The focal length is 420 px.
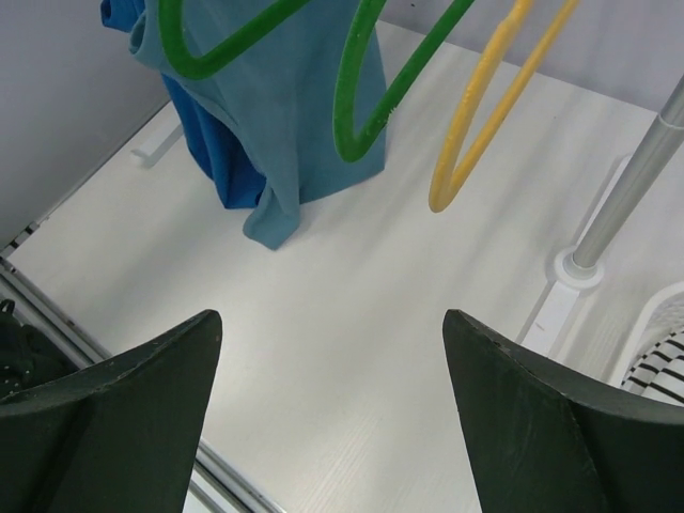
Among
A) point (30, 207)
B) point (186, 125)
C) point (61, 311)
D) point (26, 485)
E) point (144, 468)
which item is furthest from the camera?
point (30, 207)

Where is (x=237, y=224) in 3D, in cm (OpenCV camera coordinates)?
(-15.0, -5.0, 60.3)

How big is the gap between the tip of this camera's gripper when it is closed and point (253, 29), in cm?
19.1

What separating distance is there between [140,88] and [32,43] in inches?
7.07

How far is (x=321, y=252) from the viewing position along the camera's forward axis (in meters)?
0.564

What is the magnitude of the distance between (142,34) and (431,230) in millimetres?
386

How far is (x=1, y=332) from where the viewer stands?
428 mm

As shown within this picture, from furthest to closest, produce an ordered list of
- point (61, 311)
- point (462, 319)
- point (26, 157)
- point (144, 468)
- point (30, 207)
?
1. point (30, 207)
2. point (26, 157)
3. point (61, 311)
4. point (462, 319)
5. point (144, 468)

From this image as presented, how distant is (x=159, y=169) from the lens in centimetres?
66.9

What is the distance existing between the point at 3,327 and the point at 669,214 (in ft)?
2.577

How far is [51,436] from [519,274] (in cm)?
52.5

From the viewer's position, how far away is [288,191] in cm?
53.3

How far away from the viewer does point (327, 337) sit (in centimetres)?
51.3

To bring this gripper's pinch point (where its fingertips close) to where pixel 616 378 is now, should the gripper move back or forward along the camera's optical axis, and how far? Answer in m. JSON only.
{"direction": "forward", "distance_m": 0.221}

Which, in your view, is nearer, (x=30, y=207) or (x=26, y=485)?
(x=26, y=485)

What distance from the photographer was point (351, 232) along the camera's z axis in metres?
0.572

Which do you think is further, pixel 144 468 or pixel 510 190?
pixel 510 190

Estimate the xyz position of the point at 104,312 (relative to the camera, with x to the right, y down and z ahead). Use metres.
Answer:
(-0.326, 0.072, 0.569)

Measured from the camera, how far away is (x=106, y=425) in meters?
0.075

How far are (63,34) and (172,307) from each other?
441 mm

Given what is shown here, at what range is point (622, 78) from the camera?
1.948 feet

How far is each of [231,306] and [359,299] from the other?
0.552 feet

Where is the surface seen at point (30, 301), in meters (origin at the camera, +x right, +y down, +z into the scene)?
(-0.444, 0.060, 0.590)

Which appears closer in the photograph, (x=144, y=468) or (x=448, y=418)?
(x=144, y=468)

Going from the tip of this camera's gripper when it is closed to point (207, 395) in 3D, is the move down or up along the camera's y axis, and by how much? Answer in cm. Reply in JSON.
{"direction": "down", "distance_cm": 2.3}

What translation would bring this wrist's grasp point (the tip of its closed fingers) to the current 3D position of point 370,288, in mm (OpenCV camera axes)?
(40, 15, 384)

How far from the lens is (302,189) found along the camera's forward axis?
1.946ft
